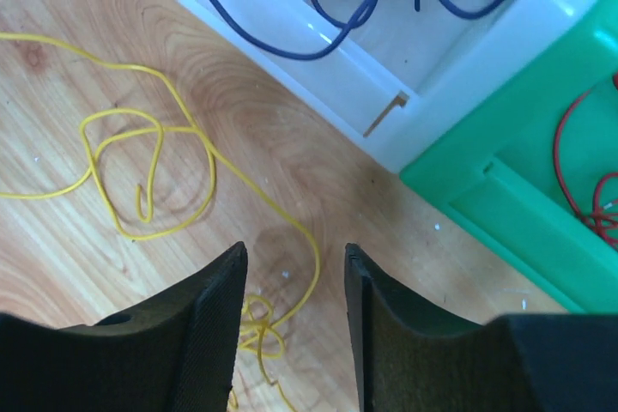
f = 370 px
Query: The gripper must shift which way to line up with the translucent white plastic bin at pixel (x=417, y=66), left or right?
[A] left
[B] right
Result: [B]
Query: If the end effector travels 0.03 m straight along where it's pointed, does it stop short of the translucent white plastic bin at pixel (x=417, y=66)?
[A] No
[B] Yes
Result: [B]
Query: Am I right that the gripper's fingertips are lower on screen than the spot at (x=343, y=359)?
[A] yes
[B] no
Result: [B]
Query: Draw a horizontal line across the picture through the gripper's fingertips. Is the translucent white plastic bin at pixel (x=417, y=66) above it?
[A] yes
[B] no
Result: [A]
